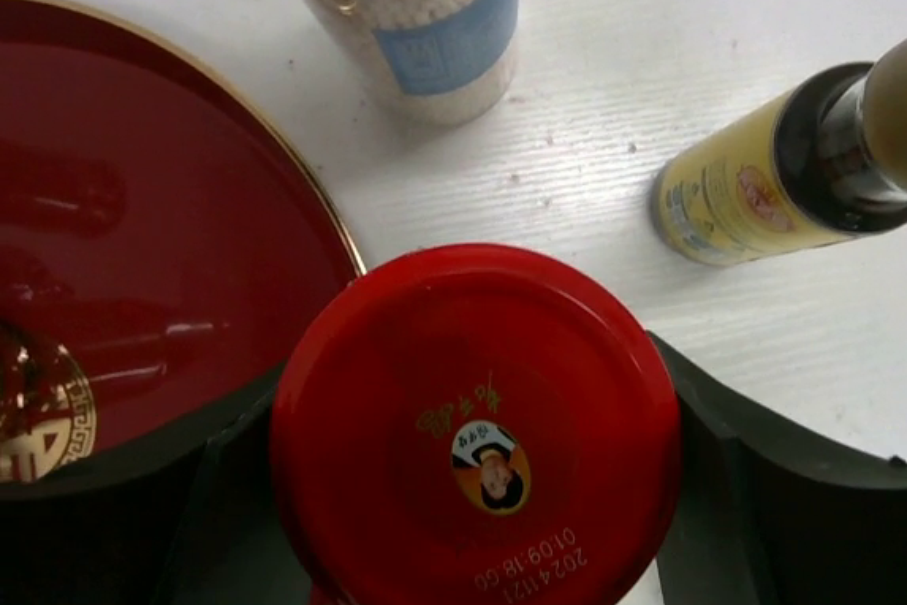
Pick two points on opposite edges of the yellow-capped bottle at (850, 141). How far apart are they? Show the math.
Real size ≈ 3.5 cm
Edge pixels: (820, 75), (890, 229)
Size in the image = √((890 - 820)² + (229 - 75)²) = 169 px
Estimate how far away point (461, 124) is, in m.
0.233
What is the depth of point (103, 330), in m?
0.228
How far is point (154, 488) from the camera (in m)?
0.067
